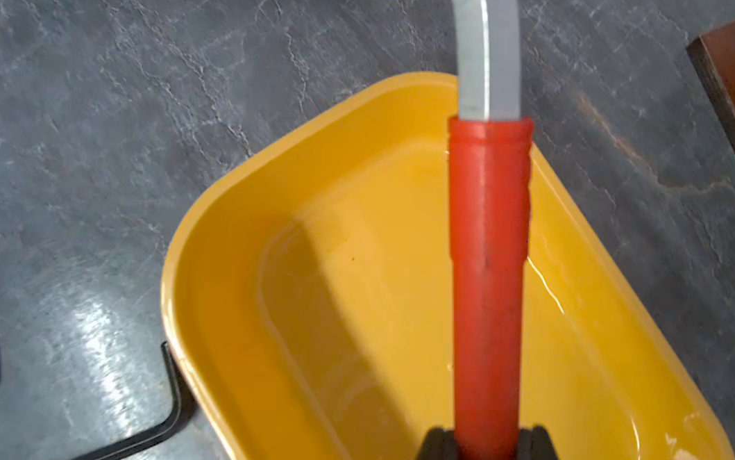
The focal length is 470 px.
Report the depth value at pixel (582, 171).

Roughly 25.5 centimetres.

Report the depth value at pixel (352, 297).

Roughly 25.9 centimetres.

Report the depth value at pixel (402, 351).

Roughly 25.4 centimetres.

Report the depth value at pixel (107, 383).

Roughly 27.2 centimetres.

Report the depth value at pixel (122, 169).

Roughly 28.5 centimetres.

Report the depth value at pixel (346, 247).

Roughly 26.3 centimetres.

